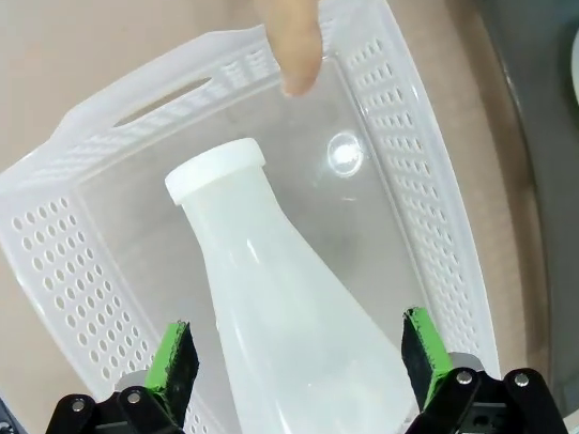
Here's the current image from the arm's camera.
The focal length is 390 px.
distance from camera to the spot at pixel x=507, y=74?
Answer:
0.209m
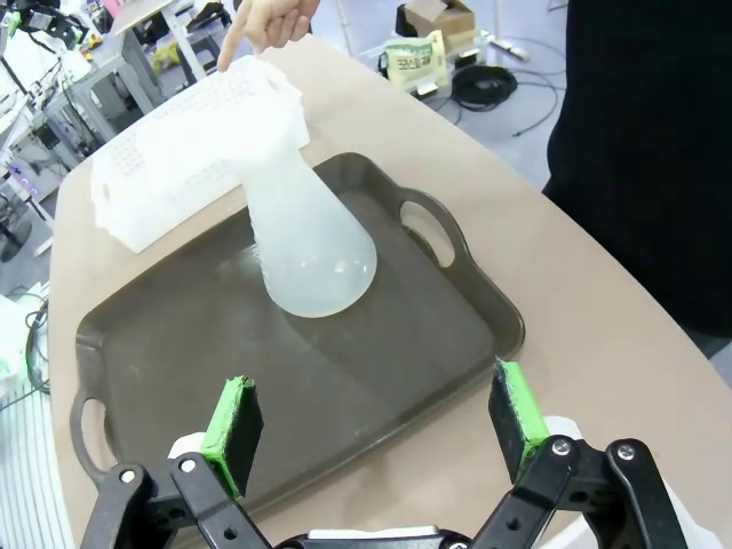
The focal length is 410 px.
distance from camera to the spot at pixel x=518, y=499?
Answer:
0.072m
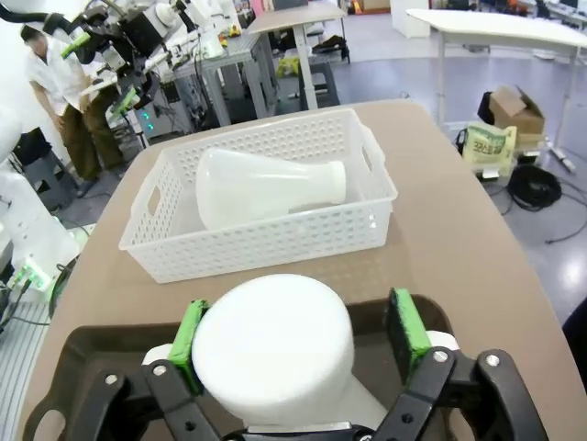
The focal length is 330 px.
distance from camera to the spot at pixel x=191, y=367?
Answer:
0.100m
